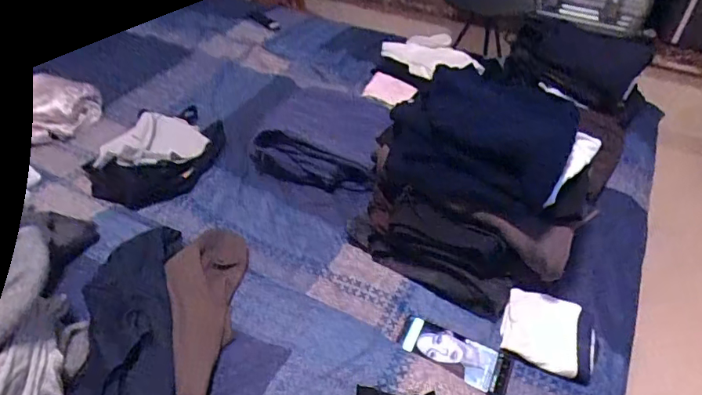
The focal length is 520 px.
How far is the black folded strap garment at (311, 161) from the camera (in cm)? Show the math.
Endpoints: (252, 143), (371, 189)
Physical size: about 25.1 cm
Size in the image = sqrt((371 - 252)^2 + (189 - 143)^2) = 128 px
Distance from the camera = focal length * physical size / size in the image = 520 * 25.1 / 128 = 102.0 cm
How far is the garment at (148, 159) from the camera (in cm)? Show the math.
Endpoints: (93, 197), (194, 105)
Physical size: about 27.3 cm
Size in the image = sqrt((194 - 93)^2 + (197 - 105)^2) = 137 px
Distance from the camera = focal length * physical size / size in the image = 520 * 27.3 / 137 = 103.6 cm
